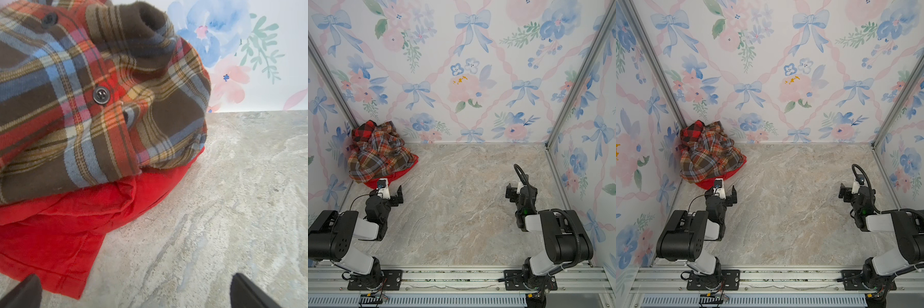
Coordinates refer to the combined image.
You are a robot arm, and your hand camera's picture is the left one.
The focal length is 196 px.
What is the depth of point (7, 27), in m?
0.134
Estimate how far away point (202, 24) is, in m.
0.367
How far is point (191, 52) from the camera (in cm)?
19.8
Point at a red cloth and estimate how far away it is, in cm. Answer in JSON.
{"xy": [42, 240], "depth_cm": 20.5}
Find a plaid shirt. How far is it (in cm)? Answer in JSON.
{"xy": [12, 113], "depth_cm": 10.8}
